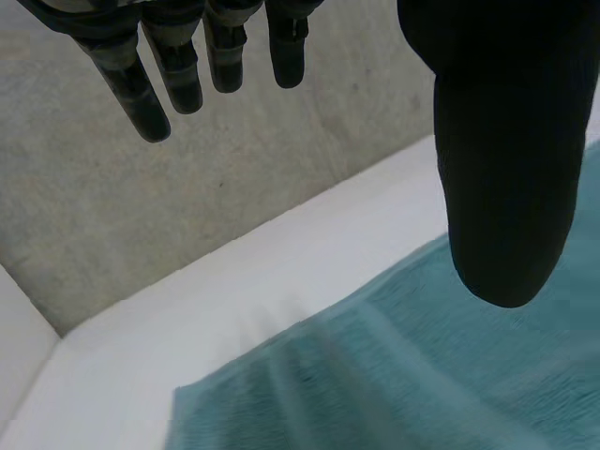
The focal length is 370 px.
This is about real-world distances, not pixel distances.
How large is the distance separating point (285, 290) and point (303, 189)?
308 millimetres

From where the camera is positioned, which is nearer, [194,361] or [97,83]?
[194,361]

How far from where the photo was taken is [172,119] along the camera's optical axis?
1.980 ft

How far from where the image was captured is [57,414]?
38.4 centimetres

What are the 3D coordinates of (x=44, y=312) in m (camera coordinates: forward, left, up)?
(0.598, 0.420, -0.139)

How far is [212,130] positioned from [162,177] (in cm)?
11.6

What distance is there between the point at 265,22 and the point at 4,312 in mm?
597

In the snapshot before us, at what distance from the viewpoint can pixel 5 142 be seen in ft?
1.777

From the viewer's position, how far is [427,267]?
346 millimetres

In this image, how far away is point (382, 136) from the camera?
2.395ft

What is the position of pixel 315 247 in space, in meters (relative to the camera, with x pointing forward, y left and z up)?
(0.499, -0.020, -0.027)

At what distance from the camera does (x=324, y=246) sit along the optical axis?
0.492 meters

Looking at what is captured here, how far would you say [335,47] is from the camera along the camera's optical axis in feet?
2.184

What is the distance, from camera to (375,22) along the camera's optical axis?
680 mm

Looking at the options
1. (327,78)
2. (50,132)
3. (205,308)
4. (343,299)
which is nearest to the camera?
(343,299)

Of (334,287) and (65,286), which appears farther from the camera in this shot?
(65,286)

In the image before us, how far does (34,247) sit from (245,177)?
1.168 ft

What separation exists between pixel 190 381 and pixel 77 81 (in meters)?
0.484

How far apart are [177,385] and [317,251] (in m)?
0.230

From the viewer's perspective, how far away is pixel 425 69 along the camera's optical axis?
0.730 metres

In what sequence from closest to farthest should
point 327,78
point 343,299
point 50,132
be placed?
1. point 343,299
2. point 50,132
3. point 327,78

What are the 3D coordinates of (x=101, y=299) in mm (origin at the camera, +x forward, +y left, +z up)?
(627, 342, -123)
